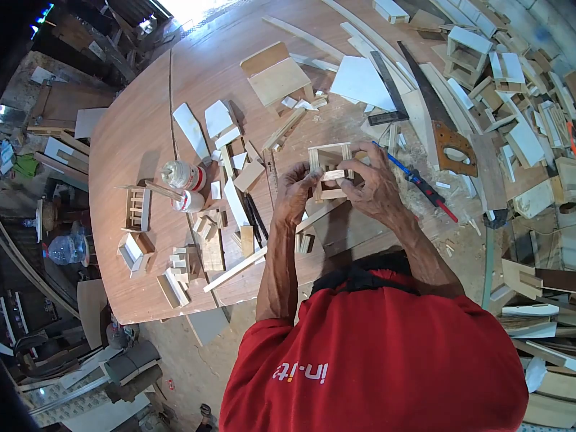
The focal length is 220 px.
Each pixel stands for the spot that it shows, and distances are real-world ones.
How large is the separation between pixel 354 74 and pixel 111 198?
3.841 feet

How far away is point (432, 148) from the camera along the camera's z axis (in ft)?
1.542

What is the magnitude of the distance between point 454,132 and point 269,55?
0.524 meters

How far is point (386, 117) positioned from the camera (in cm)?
49.9

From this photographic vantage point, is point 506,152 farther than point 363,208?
Yes

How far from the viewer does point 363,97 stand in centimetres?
51.9

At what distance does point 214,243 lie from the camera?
2.055 feet

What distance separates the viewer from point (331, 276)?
459 mm

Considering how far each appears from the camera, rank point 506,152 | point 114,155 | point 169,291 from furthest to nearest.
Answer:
point 114,155, point 169,291, point 506,152

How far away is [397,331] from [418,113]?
0.535m

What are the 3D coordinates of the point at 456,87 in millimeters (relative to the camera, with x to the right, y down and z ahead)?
(494, -401, 438)

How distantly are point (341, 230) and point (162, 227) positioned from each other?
1.974 ft

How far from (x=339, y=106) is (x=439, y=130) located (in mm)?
280

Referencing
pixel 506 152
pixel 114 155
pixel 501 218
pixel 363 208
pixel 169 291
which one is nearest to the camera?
pixel 363 208

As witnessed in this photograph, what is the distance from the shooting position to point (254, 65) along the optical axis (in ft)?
1.598

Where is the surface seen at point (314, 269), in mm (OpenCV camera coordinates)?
(67, 136, 554)

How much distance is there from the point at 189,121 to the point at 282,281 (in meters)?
0.640

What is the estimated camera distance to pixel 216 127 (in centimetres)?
59.9

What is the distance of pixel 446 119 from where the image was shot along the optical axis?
0.427 meters

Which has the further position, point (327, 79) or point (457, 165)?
point (327, 79)

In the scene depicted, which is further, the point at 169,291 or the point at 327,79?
the point at 169,291

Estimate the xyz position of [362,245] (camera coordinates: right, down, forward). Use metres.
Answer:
(0.183, 0.072, 0.518)

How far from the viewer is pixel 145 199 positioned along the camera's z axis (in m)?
0.701
